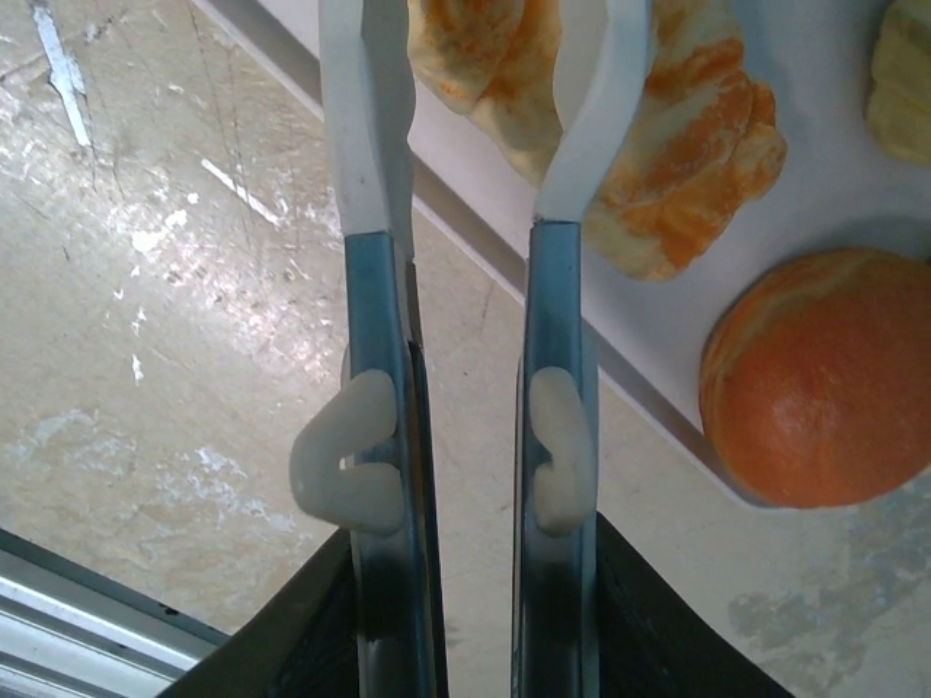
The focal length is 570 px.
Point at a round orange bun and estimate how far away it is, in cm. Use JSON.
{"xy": [815, 386], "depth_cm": 17.4}
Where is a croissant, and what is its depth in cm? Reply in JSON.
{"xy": [473, 66], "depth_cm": 12.8}
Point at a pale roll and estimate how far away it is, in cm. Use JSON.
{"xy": [906, 73], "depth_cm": 15.3}
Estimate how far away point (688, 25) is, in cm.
13.5
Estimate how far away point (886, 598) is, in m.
0.308
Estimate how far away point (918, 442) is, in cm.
17.9
